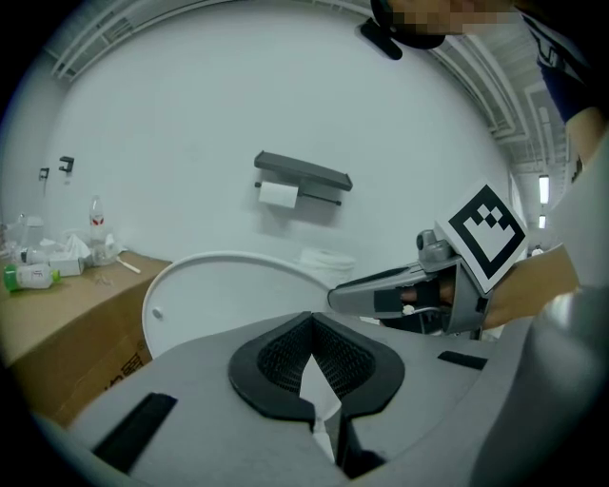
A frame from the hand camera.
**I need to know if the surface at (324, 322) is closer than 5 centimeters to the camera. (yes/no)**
no

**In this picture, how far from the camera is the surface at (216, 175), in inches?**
It's 15.9 inches away.

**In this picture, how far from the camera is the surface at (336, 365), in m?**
The depth is 0.075 meters.

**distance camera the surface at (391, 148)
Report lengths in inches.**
18.2 inches from the camera.

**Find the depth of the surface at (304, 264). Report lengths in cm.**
Looks like 24.5 centimeters.

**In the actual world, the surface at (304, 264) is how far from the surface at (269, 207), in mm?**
Looks like 282 millimeters.

